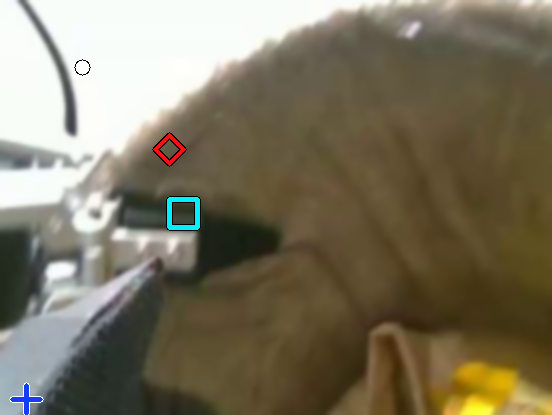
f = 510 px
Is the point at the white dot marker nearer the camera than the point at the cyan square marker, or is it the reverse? the point at the cyan square marker
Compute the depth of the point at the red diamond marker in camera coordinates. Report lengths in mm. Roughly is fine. approximately 201 mm
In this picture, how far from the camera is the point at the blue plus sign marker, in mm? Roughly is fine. approximately 78 mm
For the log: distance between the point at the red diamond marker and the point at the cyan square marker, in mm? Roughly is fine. approximately 21 mm
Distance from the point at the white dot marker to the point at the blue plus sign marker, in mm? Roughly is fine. approximately 528 mm
